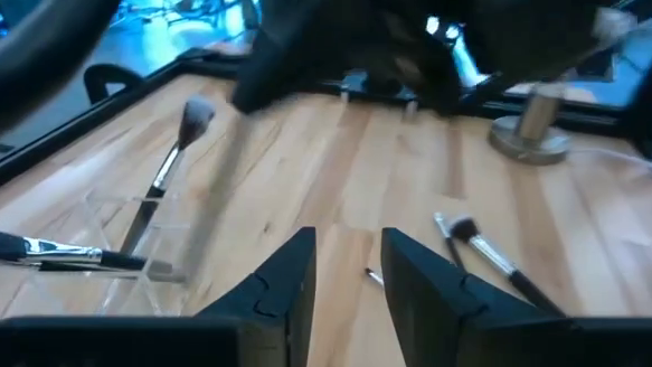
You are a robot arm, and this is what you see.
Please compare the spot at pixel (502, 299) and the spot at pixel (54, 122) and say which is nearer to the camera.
spot at pixel (502, 299)
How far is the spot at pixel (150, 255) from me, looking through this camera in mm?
321
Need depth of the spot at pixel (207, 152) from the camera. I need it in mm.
455
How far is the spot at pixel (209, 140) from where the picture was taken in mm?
477
